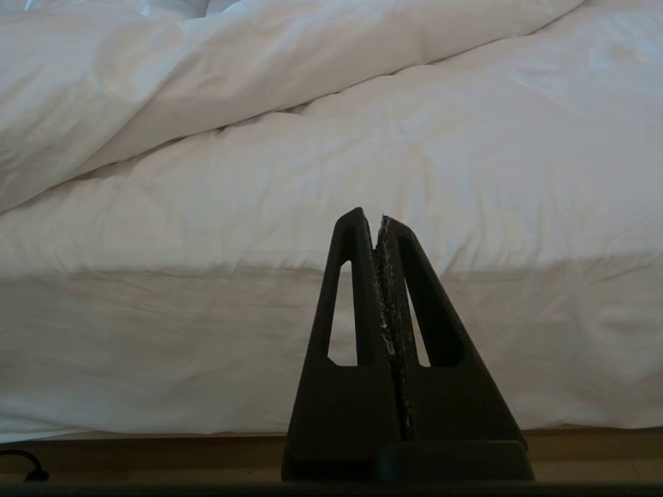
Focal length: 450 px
how far away is the spot at pixel 302,266 from the camera in this shot
Give it in cm. Just the number.
35.3
distance camera the spot at pixel 185,117
Give it in cm. Just the number.
39.2
What's the difference between how far the spot at pixel 647,27 is and how far the spot at pixel 54,123 is from the camera, in cm? Just the number.
27.0
How far does the spot at pixel 107,193 lie from the point of view of this shot, in cm? Just the number.
38.1
camera to the spot at pixel 25,339 distance pls
Give it in cm. Just the number.
40.9
